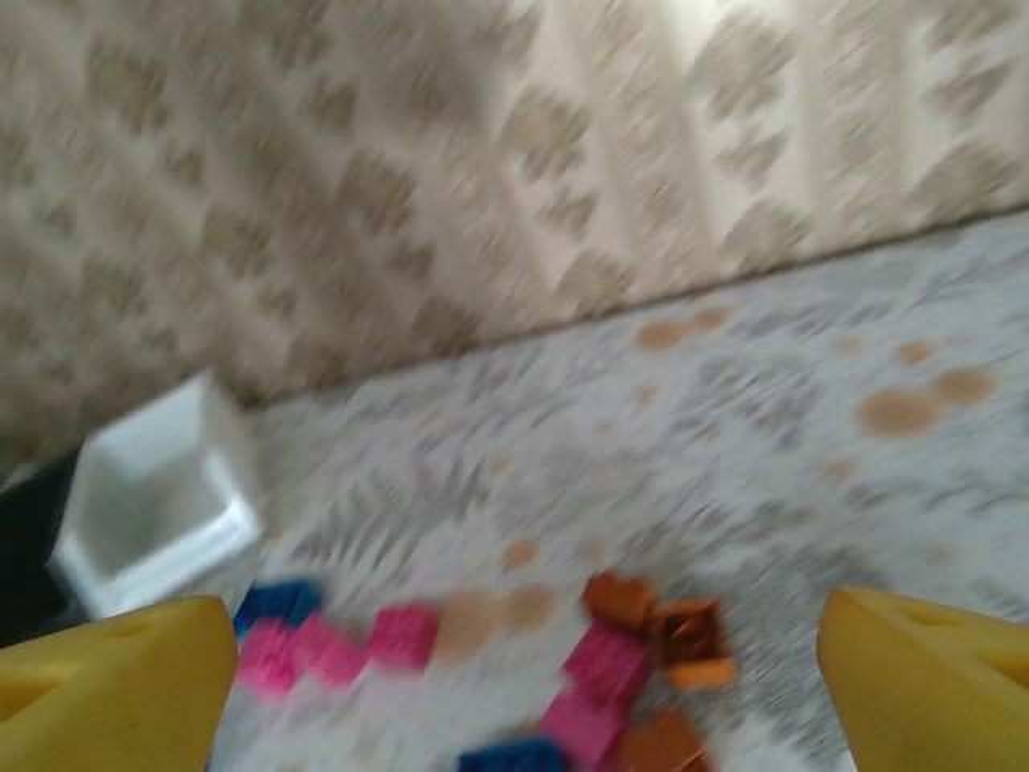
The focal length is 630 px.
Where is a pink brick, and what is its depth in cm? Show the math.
Location: (608, 663)
Edge pixels: (577, 643), (642, 686)
Span in pixels = √((642 - 577)² + (686 - 643)²) = 78 px
True span ≈ 3.5 cm
Depth = focal length · true span / span in pixels = 630 · 3.5 / 78 = 28.3 cm
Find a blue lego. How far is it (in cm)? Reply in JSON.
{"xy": [291, 602], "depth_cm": 39.1}
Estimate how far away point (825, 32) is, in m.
0.41
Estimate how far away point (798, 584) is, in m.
0.31
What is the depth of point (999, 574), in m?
0.28
